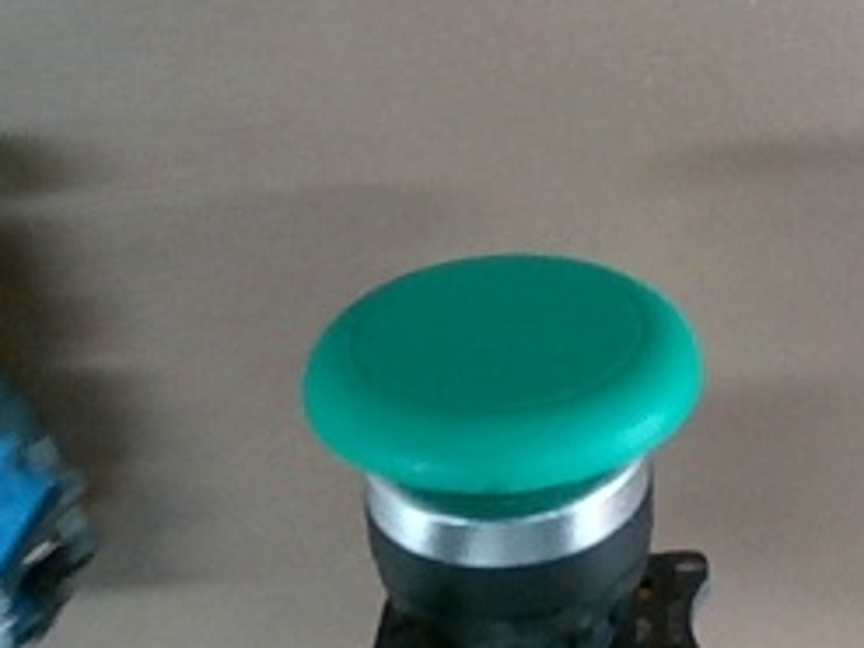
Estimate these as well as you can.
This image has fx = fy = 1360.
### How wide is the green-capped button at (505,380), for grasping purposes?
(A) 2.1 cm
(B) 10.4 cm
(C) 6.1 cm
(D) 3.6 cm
D

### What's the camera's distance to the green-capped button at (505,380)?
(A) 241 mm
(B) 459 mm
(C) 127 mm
C

